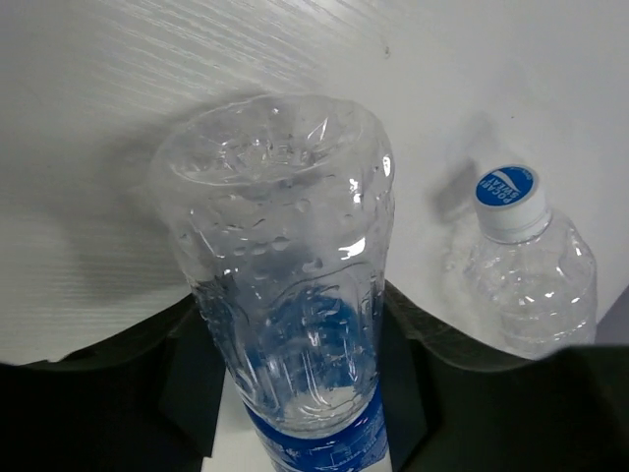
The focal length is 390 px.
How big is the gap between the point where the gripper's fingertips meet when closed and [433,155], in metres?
0.087

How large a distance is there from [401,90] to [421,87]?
0.010 meters

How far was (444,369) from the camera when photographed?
6.3 centimetres

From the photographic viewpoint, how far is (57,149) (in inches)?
4.21

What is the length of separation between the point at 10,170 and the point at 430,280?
0.201 metres

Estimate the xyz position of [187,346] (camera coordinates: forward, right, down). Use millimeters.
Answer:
(93, -32, 26)

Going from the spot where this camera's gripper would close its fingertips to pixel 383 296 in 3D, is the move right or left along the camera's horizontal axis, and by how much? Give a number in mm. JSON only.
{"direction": "right", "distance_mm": 26}

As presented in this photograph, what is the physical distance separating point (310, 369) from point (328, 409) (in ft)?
0.067

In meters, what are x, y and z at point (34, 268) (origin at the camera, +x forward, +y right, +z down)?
(0.120, -0.089, 0.009)

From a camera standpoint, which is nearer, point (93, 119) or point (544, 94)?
point (93, 119)

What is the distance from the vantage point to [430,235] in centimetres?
20.7

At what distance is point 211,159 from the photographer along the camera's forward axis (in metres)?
0.115

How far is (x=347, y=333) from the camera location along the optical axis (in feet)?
0.374

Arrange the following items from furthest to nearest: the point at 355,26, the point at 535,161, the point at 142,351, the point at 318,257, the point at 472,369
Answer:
the point at 535,161 > the point at 355,26 > the point at 318,257 > the point at 142,351 > the point at 472,369

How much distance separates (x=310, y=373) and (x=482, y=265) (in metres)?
0.130

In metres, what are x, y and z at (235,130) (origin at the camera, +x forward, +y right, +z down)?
(0.120, -0.026, -0.035)

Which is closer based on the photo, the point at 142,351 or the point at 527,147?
the point at 142,351

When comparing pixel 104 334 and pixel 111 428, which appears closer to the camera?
pixel 111 428

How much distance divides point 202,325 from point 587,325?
211 mm

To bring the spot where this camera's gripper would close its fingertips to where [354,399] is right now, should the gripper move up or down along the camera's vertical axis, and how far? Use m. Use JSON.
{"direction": "down", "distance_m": 0.036}

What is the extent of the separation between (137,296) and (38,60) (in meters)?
0.080

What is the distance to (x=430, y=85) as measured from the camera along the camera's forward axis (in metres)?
0.157

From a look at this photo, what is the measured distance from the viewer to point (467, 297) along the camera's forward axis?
259 mm

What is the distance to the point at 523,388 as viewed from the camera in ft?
0.145

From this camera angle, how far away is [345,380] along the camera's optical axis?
0.121 m

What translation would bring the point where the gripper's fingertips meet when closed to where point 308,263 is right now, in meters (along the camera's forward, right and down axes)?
(-0.043, 0.003, -0.010)

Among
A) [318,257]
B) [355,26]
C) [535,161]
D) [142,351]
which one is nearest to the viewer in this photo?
[142,351]
